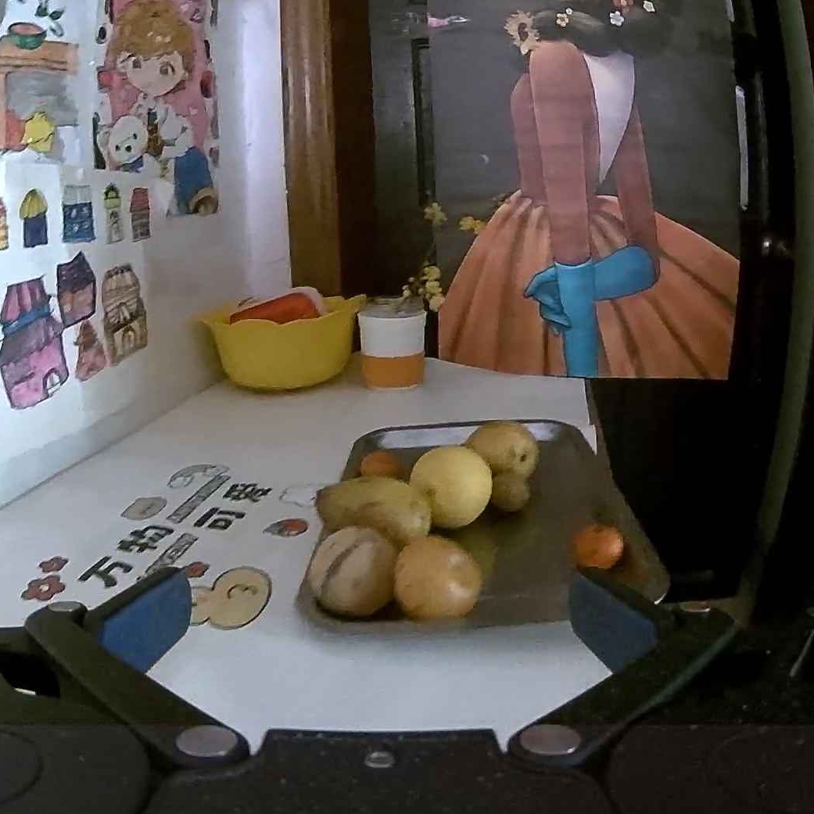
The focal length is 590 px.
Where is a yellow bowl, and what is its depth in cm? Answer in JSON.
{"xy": [279, 347], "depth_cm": 66.4}
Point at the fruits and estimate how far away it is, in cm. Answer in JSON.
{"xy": [411, 519], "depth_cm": 34.4}
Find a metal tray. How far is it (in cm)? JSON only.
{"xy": [536, 558], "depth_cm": 34.8}
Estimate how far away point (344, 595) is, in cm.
29.4
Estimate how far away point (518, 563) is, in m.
0.34
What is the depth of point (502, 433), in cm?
42.0
